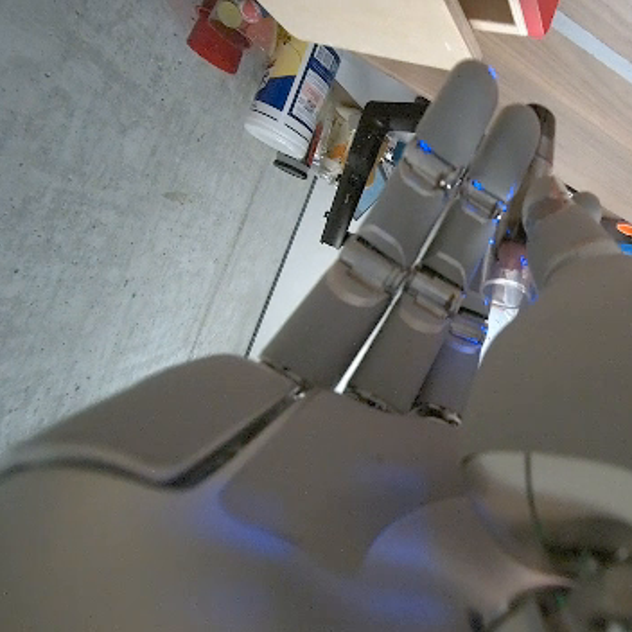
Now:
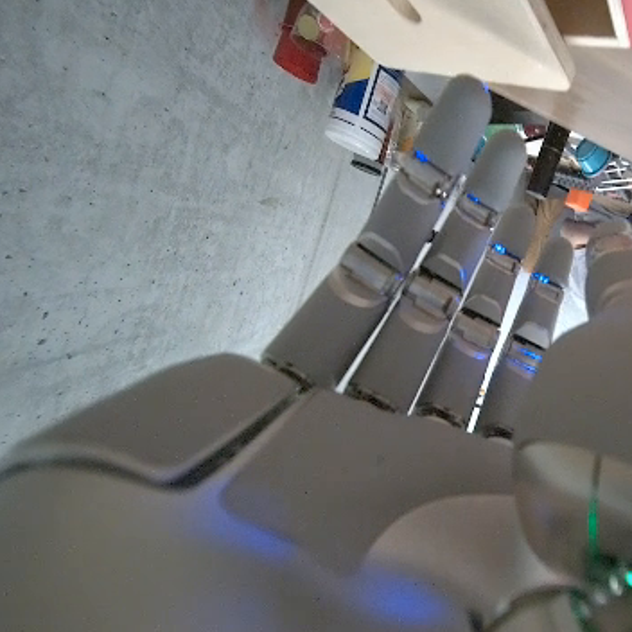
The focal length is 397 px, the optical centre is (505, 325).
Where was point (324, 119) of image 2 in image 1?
[244, 114]
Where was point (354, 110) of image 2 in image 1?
[278, 105]
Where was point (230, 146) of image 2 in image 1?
[129, 128]
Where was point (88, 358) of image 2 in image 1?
out of view
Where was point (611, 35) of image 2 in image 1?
[510, 20]
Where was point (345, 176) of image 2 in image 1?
[269, 178]
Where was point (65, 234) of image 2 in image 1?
out of view
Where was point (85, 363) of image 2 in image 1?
out of view
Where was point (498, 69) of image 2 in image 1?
[408, 43]
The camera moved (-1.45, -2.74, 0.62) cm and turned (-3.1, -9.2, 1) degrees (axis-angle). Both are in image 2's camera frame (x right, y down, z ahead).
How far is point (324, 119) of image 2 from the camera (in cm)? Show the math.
Match in image 1: (244, 114)
Lens distortion: small, but non-square pixels can throw off triangulation
Depth ≈ 112.1 cm
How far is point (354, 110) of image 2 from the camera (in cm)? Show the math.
Match in image 1: (278, 105)
Lens distortion: small, but non-square pixels can throw off triangulation
Depth ≈ 74.3 cm
